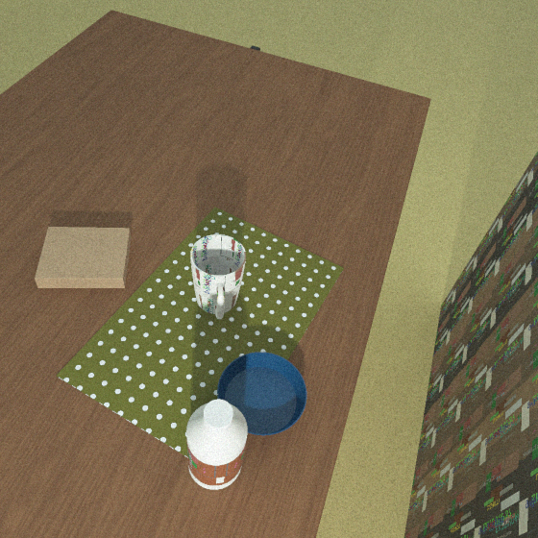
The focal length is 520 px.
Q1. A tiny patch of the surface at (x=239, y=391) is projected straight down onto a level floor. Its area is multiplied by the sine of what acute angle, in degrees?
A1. roughly 90°

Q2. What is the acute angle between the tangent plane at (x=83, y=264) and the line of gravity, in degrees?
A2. roughly 90°

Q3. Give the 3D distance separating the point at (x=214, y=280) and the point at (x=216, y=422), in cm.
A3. roughly 22.6 cm

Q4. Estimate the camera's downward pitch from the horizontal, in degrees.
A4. roughly 50°

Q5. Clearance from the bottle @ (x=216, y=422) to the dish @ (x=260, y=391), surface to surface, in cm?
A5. roughly 0.7 cm

